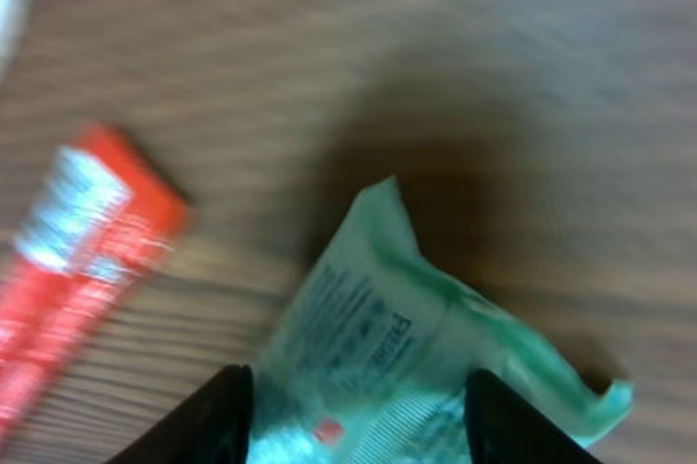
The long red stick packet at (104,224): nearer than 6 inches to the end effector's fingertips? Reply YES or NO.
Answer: YES
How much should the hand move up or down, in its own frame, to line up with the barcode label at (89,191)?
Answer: Move 1.1 inches up.
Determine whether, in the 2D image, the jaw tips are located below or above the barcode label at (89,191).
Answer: In the 2D image, the jaw tips are below the barcode label at (89,191).
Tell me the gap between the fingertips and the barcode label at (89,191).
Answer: The barcode label at (89,191) is 3.6 inches away.
